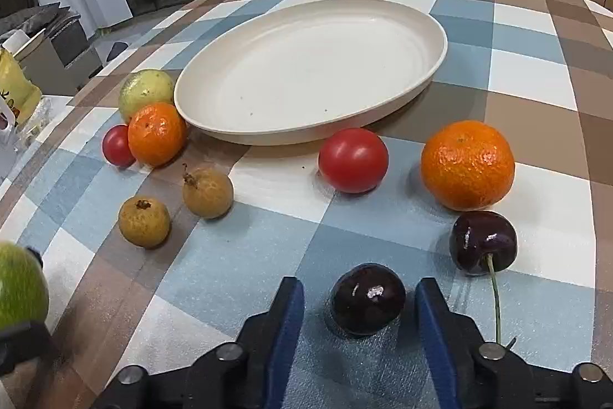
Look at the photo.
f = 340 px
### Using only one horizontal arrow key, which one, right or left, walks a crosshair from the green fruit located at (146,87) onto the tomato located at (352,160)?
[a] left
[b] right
b

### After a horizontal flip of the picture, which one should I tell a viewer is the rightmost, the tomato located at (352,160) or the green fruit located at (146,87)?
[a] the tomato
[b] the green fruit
b

